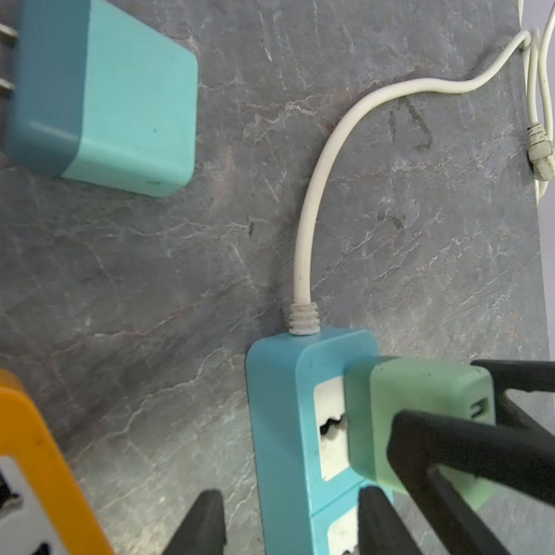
the green plug at (423, 386) lateral position vs fingertips (mm; count right as positive): +45
axial distance tip to the green plug at (423, 386) (mm): 33
fingertips → the blue strip at (281, 460) (mm): 47
